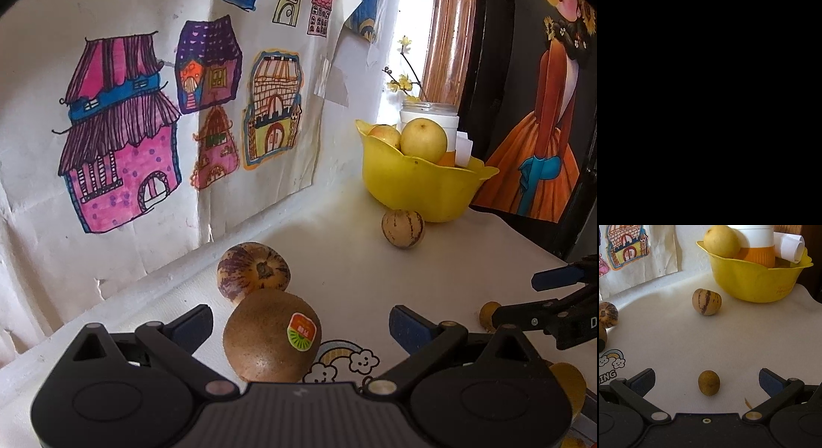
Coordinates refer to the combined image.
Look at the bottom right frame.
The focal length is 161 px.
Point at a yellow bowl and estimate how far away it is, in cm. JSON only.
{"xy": [752, 279], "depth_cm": 23.0}
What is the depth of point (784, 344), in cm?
22.7
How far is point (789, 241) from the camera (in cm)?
23.4
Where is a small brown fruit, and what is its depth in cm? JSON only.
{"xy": [708, 382], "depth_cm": 17.2}
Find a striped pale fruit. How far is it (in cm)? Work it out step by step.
Location: (707, 301)
Edge pixels: (692, 299), (720, 306)
Apparent size = √((720 - 692)² + (306 - 299)²) = 29 px
Real size ≈ 4.9 cm
Depth = focal length × real size / apparent size = 161 × 4.9 / 29 = 27.2 cm
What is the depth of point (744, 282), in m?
0.24
